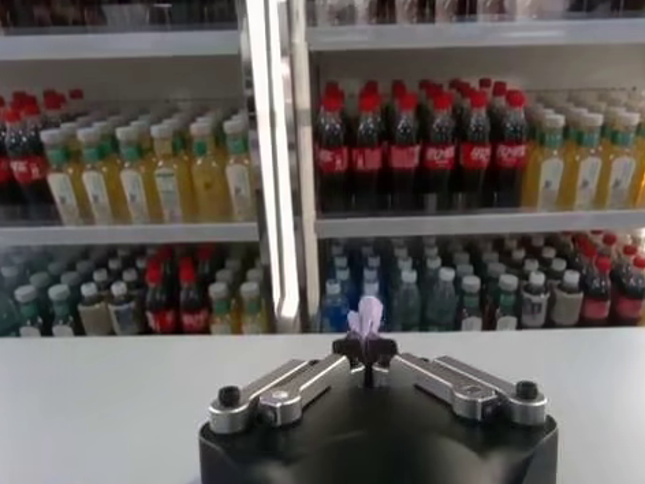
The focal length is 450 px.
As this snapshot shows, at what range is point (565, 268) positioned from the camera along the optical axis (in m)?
0.974

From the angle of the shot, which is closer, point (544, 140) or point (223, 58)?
point (544, 140)

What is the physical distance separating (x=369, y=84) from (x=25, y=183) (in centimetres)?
76.3

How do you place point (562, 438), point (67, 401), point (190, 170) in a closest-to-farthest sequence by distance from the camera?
point (562, 438) → point (67, 401) → point (190, 170)

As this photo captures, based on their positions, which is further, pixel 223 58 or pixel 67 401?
pixel 223 58

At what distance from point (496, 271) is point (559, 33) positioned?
488 mm

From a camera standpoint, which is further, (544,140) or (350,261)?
(350,261)

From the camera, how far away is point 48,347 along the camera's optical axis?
0.416 m

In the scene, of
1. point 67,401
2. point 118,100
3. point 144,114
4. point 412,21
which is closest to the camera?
point 67,401

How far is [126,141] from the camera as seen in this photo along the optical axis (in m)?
0.921

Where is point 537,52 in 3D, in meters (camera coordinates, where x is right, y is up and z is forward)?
(0.548, 0.481, 1.117)

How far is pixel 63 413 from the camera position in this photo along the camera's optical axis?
0.337 m

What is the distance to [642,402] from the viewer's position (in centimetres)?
30.6

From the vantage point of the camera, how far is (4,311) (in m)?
1.051

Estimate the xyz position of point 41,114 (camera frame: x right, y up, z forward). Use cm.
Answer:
(-59.0, 26.9, 99.4)

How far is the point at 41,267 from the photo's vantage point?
3.822 feet

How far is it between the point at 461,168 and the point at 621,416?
653mm

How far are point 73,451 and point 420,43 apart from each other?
2.582 ft

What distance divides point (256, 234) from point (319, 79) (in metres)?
0.454

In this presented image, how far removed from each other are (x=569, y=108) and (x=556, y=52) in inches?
12.50

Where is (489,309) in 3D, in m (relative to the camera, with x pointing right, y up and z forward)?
(0.379, -0.153, 0.995)

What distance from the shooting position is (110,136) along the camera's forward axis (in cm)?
96.0

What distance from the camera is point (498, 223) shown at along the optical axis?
890 millimetres
